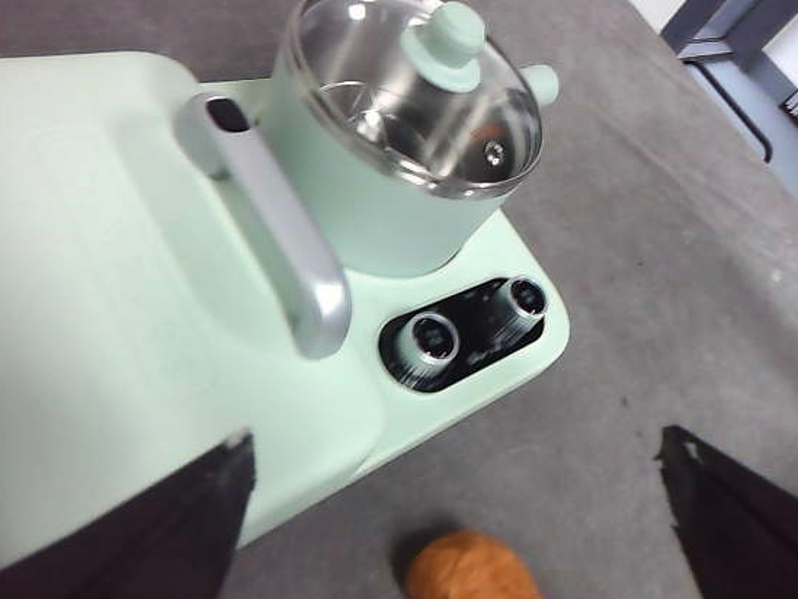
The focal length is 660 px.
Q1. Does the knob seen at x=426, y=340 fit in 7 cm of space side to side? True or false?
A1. true

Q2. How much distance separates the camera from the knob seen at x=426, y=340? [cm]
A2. ~36.6 cm

